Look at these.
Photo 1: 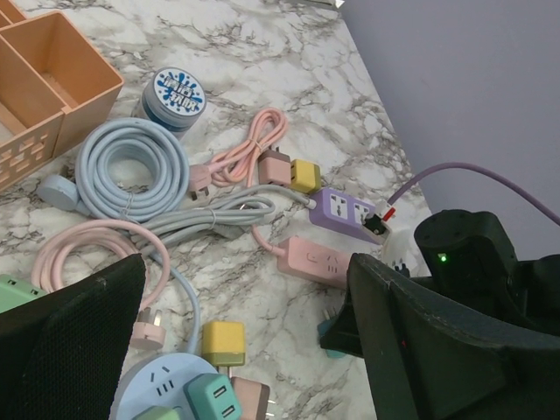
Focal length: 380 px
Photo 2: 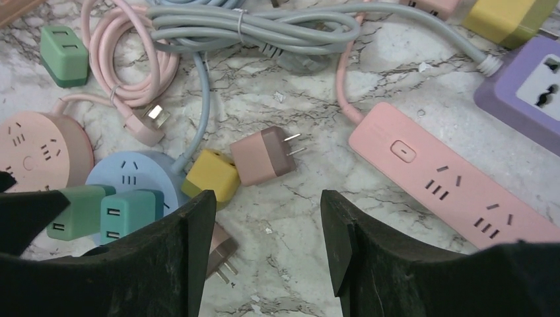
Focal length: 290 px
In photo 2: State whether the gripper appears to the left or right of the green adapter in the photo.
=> right
